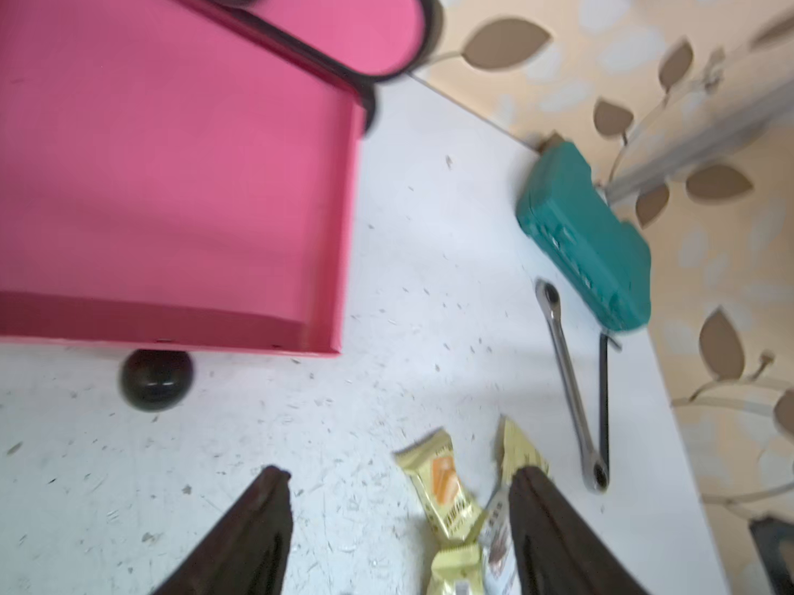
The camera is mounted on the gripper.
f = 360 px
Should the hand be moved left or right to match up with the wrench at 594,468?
right
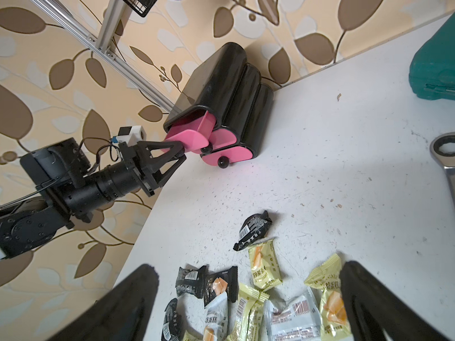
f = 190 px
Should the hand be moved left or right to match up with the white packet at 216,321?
left
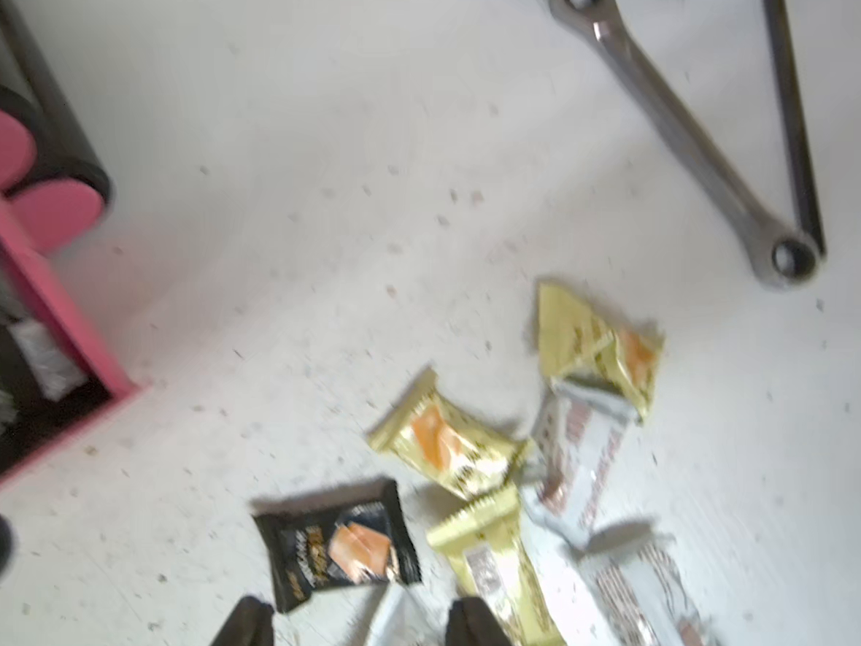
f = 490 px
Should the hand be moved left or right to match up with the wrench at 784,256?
right
